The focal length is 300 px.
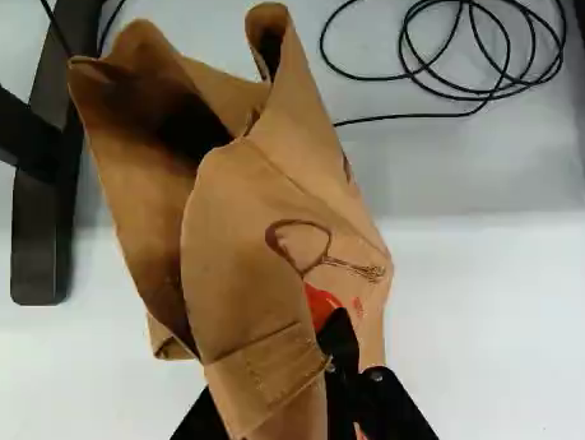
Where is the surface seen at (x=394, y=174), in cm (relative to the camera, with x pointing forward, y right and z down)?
(48.3, 16.2, -7.2)

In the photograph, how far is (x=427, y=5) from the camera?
55.6 centimetres

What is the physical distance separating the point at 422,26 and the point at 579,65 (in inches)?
10.93

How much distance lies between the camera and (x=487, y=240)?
447 millimetres

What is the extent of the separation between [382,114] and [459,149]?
0.136 meters

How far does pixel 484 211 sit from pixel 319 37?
40.4 cm

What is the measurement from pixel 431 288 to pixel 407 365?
116mm

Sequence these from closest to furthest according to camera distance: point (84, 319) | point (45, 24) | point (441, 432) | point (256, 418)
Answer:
point (256, 418), point (441, 432), point (84, 319), point (45, 24)

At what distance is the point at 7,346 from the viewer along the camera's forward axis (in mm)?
441

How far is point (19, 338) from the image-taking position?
0.443 m

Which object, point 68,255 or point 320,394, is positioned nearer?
point 320,394

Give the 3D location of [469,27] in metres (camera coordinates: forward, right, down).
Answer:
(0.545, 0.311, -0.336)

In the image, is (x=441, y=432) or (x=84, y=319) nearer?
(x=441, y=432)

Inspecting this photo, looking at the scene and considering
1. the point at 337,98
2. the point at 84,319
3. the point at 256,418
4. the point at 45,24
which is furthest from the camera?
the point at 45,24

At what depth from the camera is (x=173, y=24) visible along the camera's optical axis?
58.2 cm

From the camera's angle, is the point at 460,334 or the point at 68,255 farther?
the point at 68,255

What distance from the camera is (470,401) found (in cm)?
38.9

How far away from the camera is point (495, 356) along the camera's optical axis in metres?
0.403

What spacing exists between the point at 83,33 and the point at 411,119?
56.0 cm

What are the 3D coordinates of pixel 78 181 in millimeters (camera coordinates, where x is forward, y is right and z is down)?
(506, -340, -59)

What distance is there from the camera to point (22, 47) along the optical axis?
1.910 ft

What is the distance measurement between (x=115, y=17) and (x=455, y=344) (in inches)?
31.38

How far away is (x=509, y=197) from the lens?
463mm
